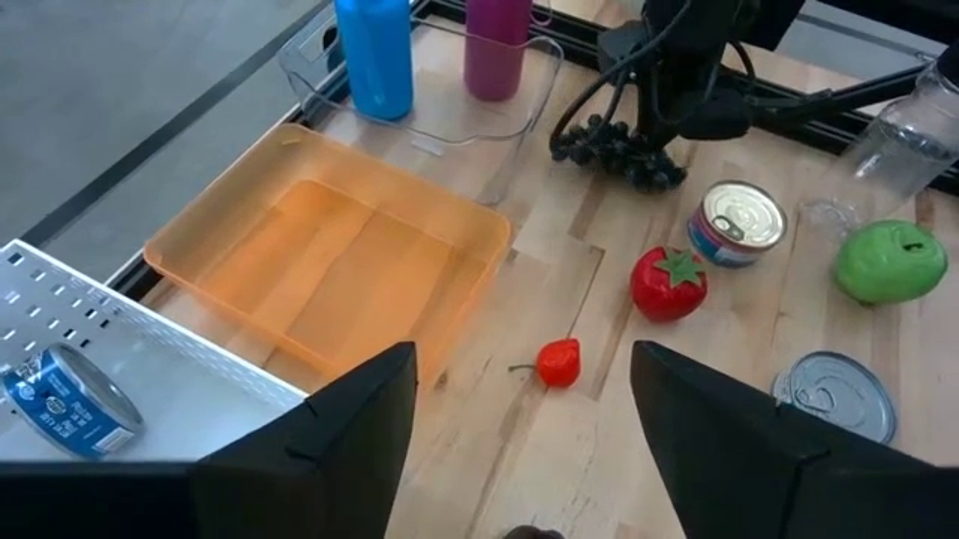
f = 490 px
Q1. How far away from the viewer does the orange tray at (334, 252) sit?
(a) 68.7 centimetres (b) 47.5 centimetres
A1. b

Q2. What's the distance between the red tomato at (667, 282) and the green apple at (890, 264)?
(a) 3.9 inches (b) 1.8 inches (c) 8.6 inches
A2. c

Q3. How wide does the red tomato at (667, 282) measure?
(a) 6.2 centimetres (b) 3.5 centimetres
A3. a

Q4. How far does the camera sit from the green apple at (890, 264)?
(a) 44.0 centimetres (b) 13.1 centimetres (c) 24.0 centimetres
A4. a

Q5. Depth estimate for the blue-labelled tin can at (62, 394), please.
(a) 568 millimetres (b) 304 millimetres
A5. b

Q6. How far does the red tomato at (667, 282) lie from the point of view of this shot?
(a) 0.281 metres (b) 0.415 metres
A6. b

